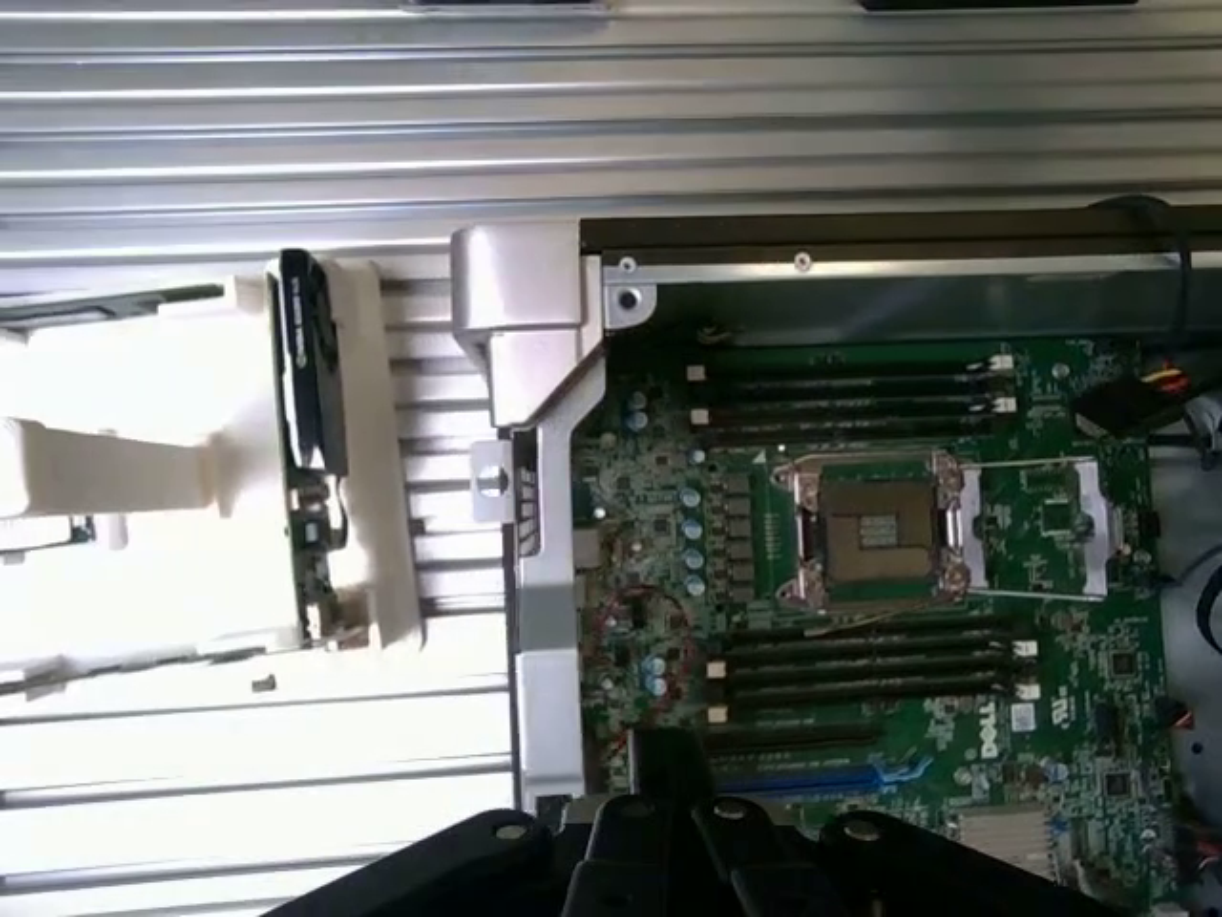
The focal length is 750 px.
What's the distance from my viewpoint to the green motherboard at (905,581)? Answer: Approx. 367 millimetres.
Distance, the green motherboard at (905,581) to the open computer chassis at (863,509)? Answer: Approx. 41 millimetres.
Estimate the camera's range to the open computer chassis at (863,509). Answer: Approx. 368 millimetres.
